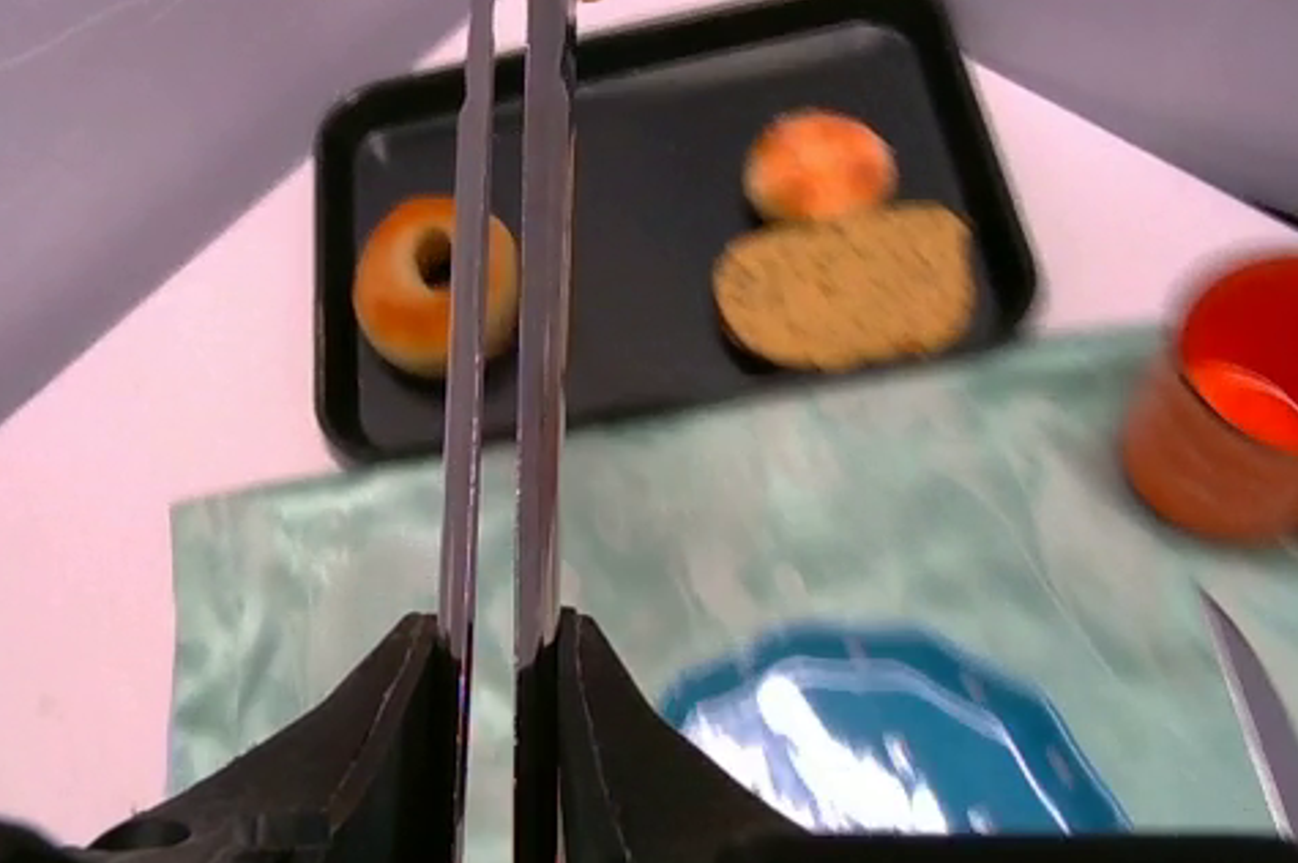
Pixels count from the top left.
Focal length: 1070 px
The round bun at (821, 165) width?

Probably around 68 mm.

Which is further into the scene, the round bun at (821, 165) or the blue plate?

The round bun, I'd say.

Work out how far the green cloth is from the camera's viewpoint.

456 mm.

